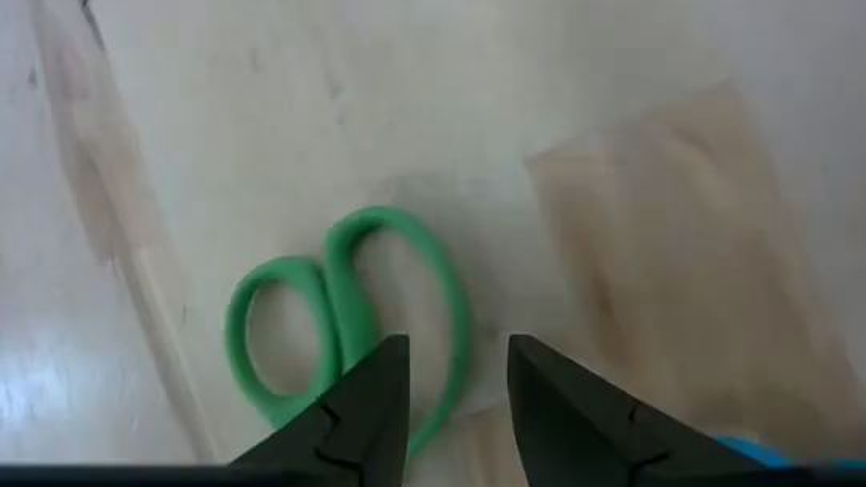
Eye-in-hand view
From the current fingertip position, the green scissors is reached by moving 1.2 inches to the left, 0.4 inches up and 0.5 inches forward.
